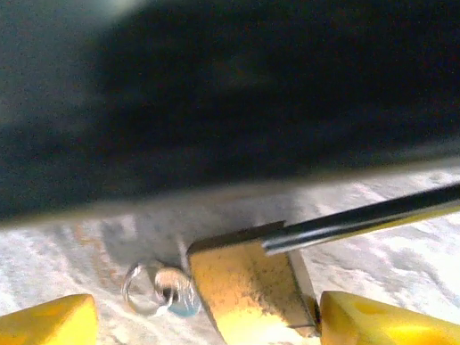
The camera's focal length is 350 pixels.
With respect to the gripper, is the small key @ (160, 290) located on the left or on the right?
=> left
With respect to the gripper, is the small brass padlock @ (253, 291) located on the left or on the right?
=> right
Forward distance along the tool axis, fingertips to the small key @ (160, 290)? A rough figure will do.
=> 1cm
